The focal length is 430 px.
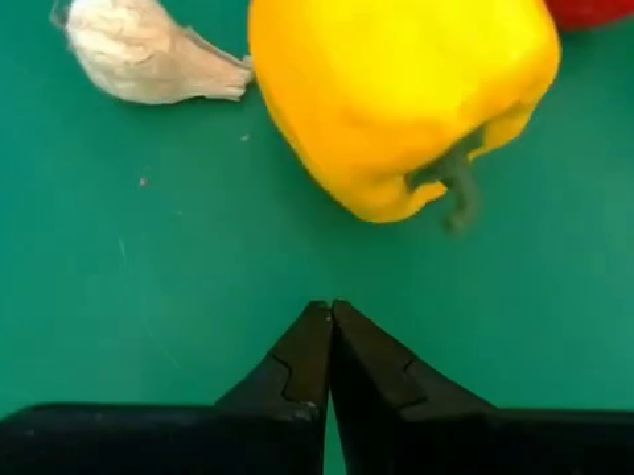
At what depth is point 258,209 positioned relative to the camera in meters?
0.162

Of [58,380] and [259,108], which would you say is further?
[259,108]

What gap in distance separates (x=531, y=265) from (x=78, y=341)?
167mm

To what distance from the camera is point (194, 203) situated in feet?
0.526

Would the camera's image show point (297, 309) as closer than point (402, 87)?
No

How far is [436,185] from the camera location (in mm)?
133

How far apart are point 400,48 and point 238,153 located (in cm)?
8.5

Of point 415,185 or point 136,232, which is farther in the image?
point 136,232

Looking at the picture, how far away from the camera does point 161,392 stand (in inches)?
5.65

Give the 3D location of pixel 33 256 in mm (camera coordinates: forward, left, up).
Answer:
(151, 105, -7)

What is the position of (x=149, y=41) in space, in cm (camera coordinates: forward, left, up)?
(14.1, 5.7, 6.6)

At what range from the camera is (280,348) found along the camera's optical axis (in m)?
0.074

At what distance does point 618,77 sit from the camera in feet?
0.606

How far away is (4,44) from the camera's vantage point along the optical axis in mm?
171

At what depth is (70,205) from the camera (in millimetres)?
157

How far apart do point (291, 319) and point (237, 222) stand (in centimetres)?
4.2

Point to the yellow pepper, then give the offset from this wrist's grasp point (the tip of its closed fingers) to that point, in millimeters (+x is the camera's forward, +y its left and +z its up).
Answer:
(407, 91), offset (-11, -17, 54)
